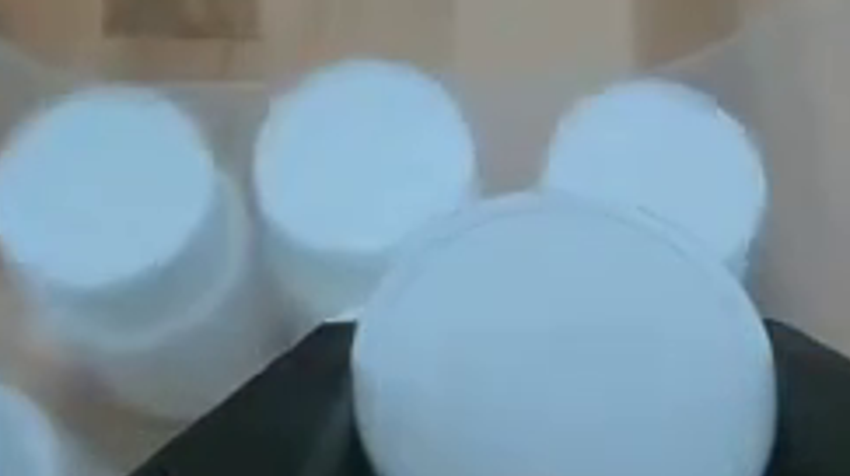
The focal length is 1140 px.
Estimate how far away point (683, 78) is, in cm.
26.9
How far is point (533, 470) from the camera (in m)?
0.088
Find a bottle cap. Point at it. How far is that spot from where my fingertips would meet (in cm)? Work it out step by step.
Where the fingertips would meet: at (549, 366), depth ≈ 10.9 cm
Bottle cap: at (652, 148), depth ≈ 17.9 cm
Ahead = object depth − fingertip depth = 17.9 − 10.9 = 7.0 cm
Right of the fingertips ≈ 2.3 cm
Down from the fingertips ≈ -2.2 cm
Distance = √(ahead² + right² + down²) = √(7.0² + 2.3² + (-2.2)²) = 7.7 cm
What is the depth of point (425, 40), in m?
0.274
